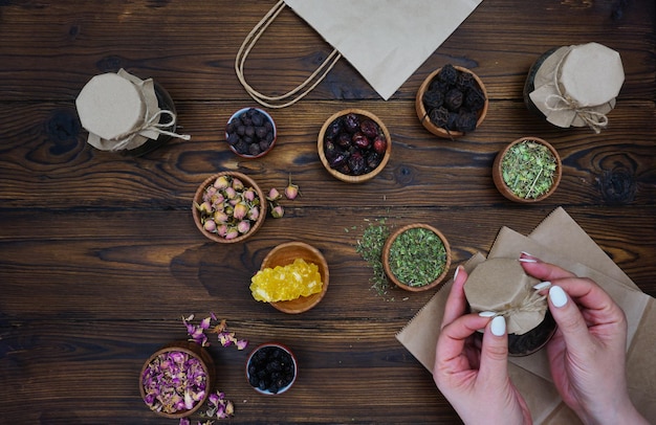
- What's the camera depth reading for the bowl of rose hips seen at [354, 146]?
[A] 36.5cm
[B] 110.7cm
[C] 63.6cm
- [C] 63.6cm
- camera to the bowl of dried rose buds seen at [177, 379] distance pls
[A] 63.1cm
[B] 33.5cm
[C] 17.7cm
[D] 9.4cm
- [A] 63.1cm
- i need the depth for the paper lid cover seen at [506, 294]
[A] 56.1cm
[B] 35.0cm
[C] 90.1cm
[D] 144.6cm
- [A] 56.1cm
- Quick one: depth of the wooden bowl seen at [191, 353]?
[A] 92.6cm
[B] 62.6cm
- [B] 62.6cm
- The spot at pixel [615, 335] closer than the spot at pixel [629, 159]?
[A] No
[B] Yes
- [B] Yes
